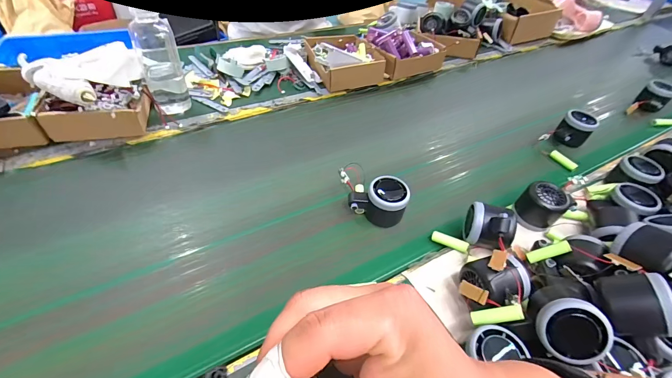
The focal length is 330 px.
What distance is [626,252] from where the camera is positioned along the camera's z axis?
0.366m

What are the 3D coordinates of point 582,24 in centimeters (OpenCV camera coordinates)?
(77.0, -51.5, 101.9)

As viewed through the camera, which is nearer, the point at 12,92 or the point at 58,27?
the point at 12,92

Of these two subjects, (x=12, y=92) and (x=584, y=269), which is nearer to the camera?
(x=584, y=269)

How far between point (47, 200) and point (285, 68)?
484 mm

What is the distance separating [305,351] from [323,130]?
537 millimetres

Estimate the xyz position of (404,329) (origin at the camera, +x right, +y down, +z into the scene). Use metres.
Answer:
(0.026, 0.053, 0.124)

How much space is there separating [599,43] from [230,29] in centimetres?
122.4

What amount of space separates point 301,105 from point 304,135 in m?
0.101

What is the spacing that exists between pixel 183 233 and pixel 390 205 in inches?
11.18

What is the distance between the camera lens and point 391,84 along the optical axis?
2.503 ft

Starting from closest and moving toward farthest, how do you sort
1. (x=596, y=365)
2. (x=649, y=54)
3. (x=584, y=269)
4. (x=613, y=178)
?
(x=596, y=365)
(x=584, y=269)
(x=613, y=178)
(x=649, y=54)

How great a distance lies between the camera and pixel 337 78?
679 millimetres

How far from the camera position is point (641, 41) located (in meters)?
1.003

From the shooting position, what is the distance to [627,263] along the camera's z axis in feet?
1.174

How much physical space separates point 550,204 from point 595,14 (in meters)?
0.914

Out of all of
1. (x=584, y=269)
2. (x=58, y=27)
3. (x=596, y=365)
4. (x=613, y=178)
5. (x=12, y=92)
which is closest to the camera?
(x=596, y=365)

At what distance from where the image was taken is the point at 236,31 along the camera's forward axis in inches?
44.89

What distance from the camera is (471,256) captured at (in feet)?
1.423

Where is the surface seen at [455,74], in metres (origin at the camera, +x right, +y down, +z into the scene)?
(0.308, -0.294, 0.838)

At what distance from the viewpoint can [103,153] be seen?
0.527m

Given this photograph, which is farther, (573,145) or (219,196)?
(573,145)

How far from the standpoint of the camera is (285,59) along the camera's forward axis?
2.360 ft
